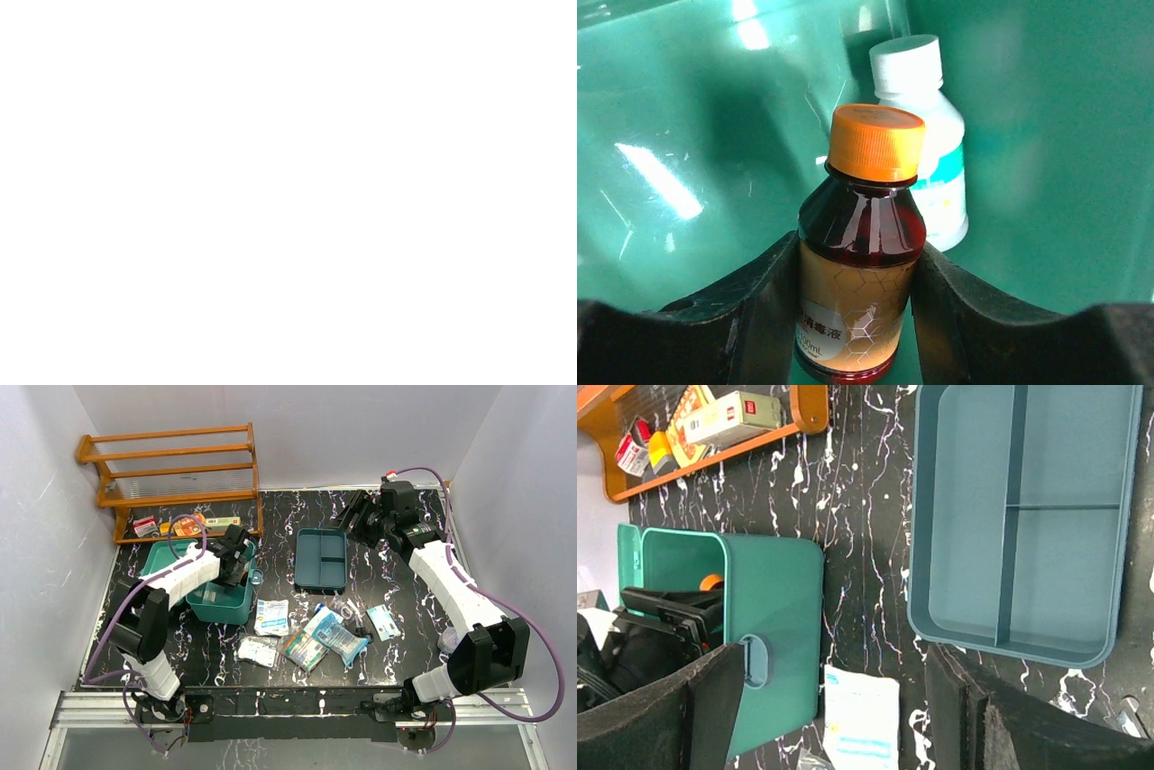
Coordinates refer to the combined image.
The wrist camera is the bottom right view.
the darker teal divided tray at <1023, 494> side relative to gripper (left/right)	right
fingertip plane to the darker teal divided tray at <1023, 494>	188 mm
